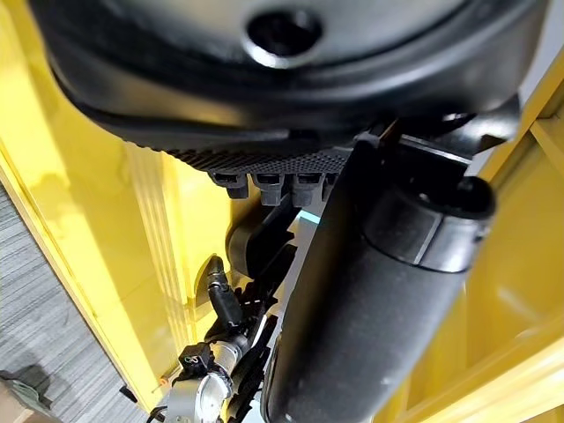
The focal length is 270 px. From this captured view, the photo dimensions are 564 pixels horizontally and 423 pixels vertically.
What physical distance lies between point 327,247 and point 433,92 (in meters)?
0.036

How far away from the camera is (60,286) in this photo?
0.834 meters

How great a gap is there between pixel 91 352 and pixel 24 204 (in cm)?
74.9

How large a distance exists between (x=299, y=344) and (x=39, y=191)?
717mm

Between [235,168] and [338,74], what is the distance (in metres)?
0.063

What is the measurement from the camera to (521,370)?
21.8 cm

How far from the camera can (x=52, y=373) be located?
926mm

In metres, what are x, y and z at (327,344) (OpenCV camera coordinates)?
(0.007, 0.029, 0.064)

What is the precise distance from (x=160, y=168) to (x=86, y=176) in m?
0.467

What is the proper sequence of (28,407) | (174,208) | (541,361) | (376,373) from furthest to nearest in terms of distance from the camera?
(28,407), (174,208), (541,361), (376,373)

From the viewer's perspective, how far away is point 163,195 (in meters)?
0.297

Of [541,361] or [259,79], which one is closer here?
[259,79]

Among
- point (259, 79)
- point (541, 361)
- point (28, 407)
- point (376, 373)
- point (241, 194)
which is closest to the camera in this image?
point (259, 79)

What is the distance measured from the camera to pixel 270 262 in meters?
0.498

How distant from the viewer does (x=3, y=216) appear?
66.6 cm

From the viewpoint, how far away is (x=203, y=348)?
1.072ft

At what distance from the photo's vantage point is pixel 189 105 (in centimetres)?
4.8

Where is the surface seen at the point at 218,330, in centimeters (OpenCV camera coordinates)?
(-11.3, 15.9, 39.2)

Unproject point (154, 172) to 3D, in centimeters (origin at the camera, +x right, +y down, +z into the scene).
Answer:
(-15.0, -5.3, 28.2)

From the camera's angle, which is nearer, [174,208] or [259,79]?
[259,79]

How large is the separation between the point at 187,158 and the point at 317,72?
54 millimetres

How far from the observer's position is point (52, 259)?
2.147ft

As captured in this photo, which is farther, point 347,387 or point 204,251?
point 204,251
